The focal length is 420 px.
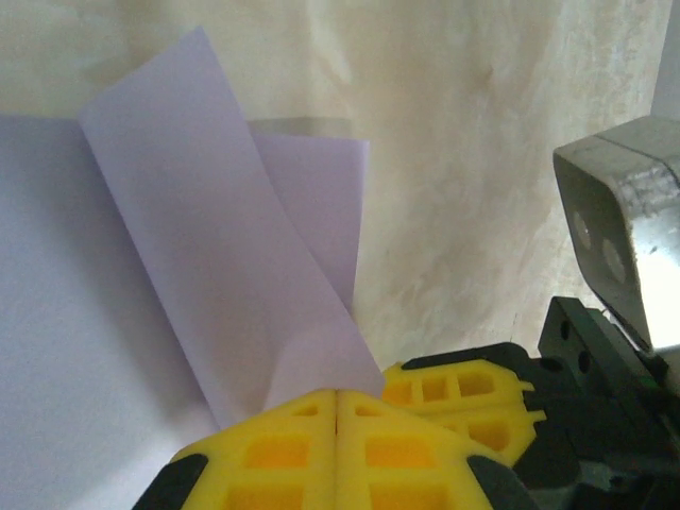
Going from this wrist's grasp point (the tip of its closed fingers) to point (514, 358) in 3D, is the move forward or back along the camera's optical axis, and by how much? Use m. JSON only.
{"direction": "forward", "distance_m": 0.032}

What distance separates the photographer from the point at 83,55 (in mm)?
67

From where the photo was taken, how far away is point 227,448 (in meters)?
0.066

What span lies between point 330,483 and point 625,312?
8.4cm

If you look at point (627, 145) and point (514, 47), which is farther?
point (514, 47)

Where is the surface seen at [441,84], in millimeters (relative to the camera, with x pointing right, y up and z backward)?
(37, 60, -143)

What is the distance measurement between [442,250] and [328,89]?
8.5cm

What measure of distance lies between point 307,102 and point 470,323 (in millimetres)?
140

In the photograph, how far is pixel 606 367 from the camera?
0.380ft

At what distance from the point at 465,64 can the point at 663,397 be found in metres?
0.121

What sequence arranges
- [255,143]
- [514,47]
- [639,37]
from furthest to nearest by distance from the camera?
1. [639,37]
2. [514,47]
3. [255,143]

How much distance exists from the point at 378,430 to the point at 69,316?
58 mm

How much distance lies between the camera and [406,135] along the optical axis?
0.134m

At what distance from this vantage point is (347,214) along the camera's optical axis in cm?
11.9

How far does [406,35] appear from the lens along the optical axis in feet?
0.407

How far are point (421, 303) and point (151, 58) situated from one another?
0.123 m

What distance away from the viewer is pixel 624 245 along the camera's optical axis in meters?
0.086

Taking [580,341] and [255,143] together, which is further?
[580,341]

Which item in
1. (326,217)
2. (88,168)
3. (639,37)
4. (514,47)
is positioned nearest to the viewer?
(88,168)

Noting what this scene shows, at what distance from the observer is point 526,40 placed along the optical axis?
0.604ft

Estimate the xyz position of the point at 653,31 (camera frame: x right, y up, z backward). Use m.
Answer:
(0.280, 0.198, -0.361)

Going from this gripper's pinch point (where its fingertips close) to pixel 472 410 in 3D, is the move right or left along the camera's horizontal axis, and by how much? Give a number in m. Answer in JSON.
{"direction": "right", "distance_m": 0.036}

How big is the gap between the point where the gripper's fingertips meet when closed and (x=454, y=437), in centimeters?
3.1

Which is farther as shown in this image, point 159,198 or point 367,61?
point 367,61

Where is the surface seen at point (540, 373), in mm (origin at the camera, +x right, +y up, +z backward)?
(60, -33, -120)

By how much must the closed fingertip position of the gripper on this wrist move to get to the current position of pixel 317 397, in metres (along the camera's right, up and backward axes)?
(-0.004, 0.006, 0.009)

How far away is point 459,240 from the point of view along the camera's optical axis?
17.5 centimetres
